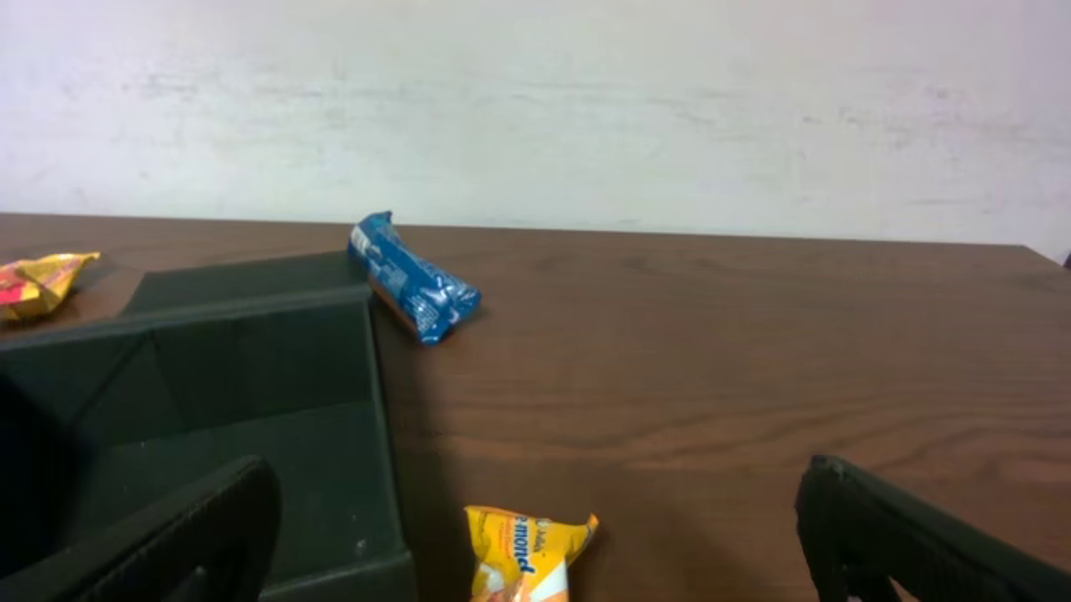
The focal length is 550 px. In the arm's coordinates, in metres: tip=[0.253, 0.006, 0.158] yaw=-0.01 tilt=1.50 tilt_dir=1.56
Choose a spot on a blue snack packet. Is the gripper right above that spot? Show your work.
Blue snack packet: at (432, 298)
Spot straight below the gripper: below the picture
Gap right in the picture ≈ -0.078 m
Gap up in the picture ≈ 0.303 m
Picture right, in the arm's axes = (cos(yaw), sin(yaw)) = (cos(-0.01), sin(-0.01)) = (1.000, -0.010)
Picture up, in the arm's axes = (-sin(yaw), cos(yaw)) = (0.010, 1.000)
Move = gap right × picture right + gap up × picture up = -0.078 × (1.000, -0.010) + 0.303 × (0.010, 1.000) = (-0.075, 0.304) m
Goal = tip + move = (0.253, 0.006) + (-0.075, 0.304) = (0.178, 0.310) m
Distance to move = √((-0.075)² + 0.304²) = 0.313 m
Lined up (within 0.02 m)? 0.313 ≥ 0.02, so no
